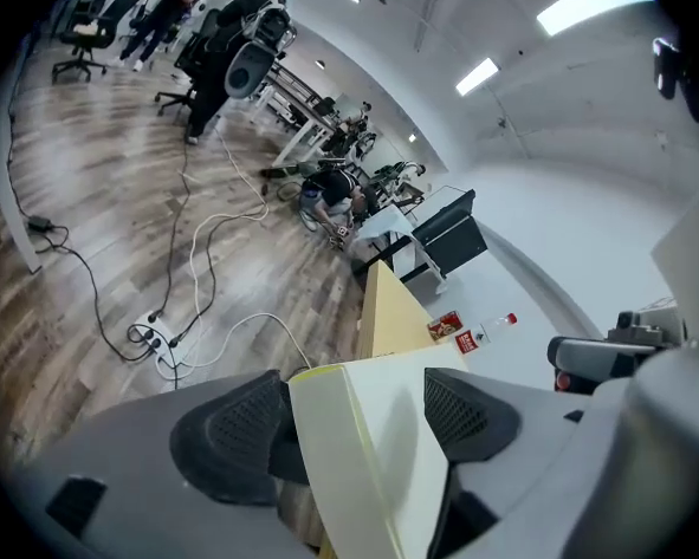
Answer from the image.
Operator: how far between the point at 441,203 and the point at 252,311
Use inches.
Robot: It comes to 118.5 in.
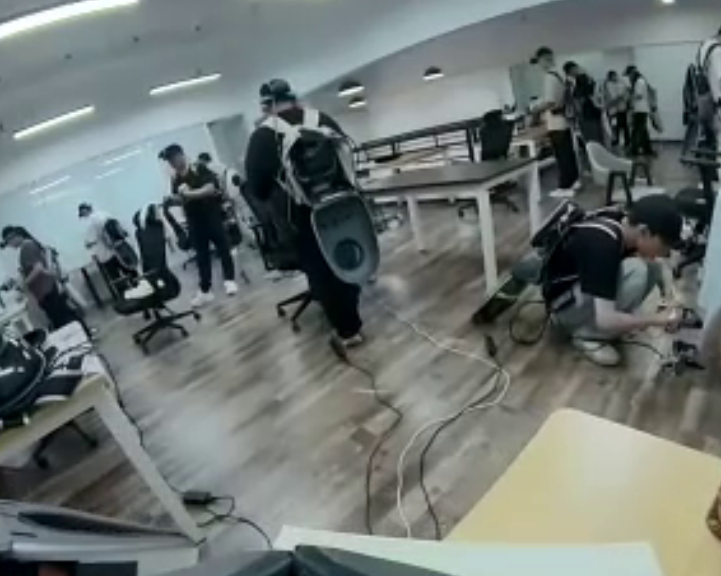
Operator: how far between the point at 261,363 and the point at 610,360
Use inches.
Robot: It comes to 75.7 in.
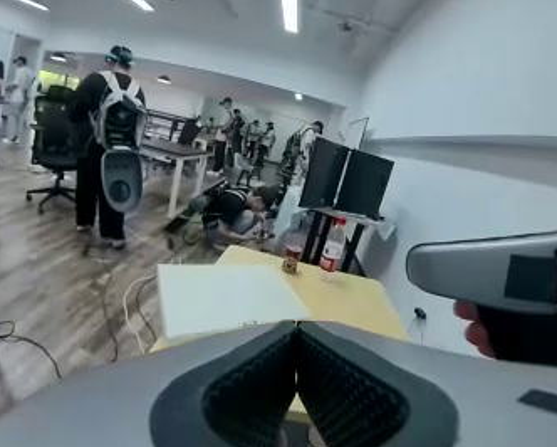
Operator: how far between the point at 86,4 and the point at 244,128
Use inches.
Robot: It comes to 186.8 in.
